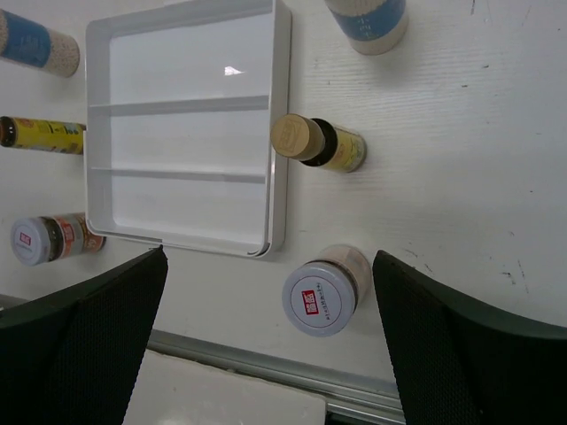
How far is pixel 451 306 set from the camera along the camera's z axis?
86mm

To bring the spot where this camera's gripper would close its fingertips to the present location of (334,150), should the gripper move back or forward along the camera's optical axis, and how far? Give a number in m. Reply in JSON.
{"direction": "forward", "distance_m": 0.109}

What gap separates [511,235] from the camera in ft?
1.008

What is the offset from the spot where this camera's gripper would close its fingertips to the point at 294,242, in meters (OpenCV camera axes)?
(0.018, 0.011, 0.242)

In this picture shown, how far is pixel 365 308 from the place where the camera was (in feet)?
1.206

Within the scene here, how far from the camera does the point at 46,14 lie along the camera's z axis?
50.3cm

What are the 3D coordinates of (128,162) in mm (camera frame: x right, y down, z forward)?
(-211, -75, 468)

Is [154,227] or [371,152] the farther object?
[154,227]

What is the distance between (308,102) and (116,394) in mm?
325

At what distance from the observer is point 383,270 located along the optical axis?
13.4 centimetres

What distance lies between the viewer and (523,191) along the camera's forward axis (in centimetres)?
30.0

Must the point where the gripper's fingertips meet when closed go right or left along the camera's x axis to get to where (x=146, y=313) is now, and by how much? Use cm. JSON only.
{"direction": "left", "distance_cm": 4.5}

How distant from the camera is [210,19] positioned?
1.303 ft

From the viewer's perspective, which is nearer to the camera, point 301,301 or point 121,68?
point 301,301

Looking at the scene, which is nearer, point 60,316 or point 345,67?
point 60,316

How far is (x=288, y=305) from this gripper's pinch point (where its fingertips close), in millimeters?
157

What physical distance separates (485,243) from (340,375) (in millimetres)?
210

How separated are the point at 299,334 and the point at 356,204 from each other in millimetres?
165

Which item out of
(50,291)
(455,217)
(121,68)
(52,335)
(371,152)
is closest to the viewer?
(52,335)

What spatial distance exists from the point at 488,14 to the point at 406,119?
4.18 inches

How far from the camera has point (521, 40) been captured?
0.949 ft

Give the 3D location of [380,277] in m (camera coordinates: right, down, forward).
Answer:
(0.039, 0.024, 0.138)

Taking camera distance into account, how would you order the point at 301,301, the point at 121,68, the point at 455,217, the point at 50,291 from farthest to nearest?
the point at 50,291 → the point at 121,68 → the point at 455,217 → the point at 301,301

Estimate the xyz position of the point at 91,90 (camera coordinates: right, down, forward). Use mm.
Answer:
(-250, -165, 447)

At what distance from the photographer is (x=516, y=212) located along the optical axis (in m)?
0.304

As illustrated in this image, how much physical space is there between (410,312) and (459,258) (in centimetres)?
25.5

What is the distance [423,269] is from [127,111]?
0.412 m
